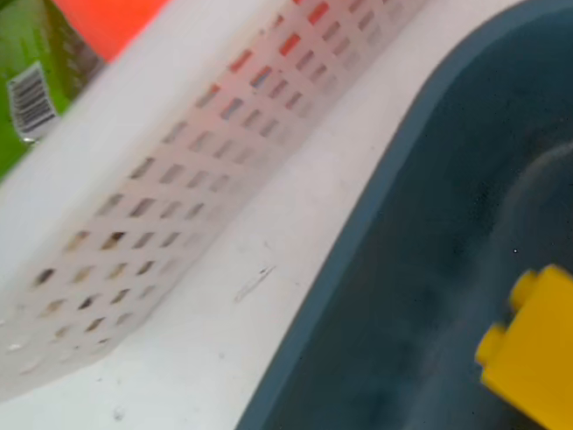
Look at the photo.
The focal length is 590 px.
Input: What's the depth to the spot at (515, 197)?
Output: Approximately 175 mm.
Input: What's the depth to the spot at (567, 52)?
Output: Approximately 134 mm.
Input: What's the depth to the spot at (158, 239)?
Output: Approximately 190 mm.
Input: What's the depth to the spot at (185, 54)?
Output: Approximately 121 mm.
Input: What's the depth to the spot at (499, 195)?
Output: Approximately 176 mm.
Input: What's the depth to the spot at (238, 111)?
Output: Approximately 162 mm.
